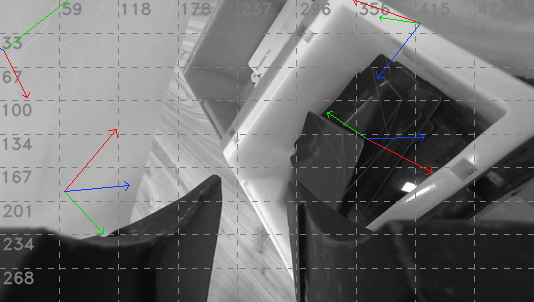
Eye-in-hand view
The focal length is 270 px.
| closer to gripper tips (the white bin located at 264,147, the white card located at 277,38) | the white bin |
